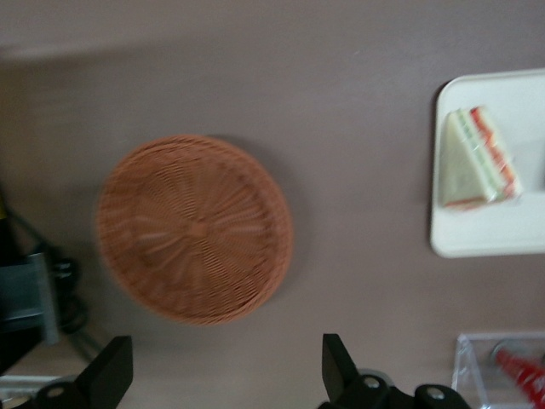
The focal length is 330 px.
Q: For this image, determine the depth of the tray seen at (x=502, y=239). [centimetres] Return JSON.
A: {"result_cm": 51.7}
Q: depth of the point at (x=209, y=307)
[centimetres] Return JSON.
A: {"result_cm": 53.5}
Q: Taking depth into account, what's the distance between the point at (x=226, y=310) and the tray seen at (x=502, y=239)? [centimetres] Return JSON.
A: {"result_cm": 45.0}
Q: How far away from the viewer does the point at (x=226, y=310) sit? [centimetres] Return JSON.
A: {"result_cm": 52.4}
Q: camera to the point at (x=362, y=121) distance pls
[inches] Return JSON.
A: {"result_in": 19.1}
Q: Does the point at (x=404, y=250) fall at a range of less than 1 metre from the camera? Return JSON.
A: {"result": true}
